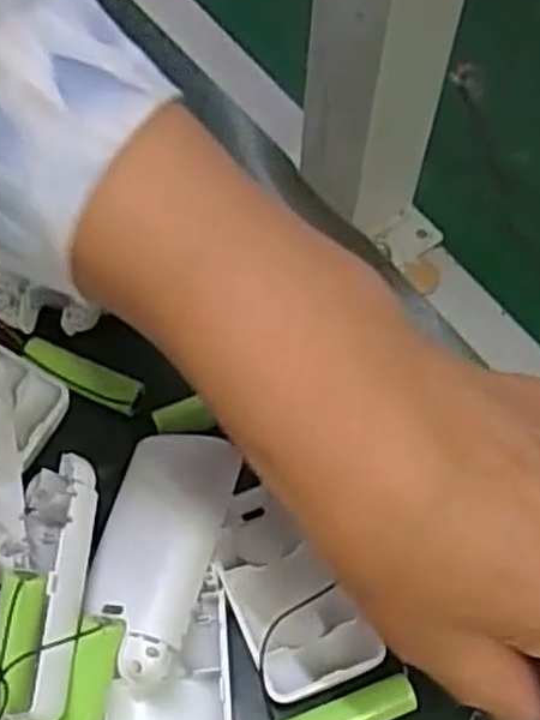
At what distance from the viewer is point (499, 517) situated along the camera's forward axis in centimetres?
19.8

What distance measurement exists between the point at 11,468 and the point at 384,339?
0.175 m

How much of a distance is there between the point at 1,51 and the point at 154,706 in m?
0.207

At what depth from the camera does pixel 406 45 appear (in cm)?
35.9

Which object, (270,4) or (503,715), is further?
(270,4)

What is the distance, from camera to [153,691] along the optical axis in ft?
0.984

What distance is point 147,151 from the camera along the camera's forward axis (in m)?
0.220

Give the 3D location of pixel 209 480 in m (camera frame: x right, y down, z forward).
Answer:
(-0.022, 0.046, 0.321)

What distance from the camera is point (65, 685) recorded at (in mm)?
274

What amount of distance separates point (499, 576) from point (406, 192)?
0.249 m

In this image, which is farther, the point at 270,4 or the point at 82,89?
the point at 270,4

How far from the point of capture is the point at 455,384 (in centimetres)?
21.1

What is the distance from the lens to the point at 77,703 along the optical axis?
27.6 cm

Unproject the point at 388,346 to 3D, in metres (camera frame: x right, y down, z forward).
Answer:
(0.028, -0.002, 0.212)

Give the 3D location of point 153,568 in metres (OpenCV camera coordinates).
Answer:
(-0.041, 0.074, 0.300)

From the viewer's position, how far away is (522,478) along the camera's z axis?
20.3 centimetres

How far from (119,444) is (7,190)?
5.93 inches

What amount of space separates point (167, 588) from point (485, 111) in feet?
1.000

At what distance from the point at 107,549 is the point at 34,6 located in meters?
0.165

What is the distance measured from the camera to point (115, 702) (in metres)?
0.297
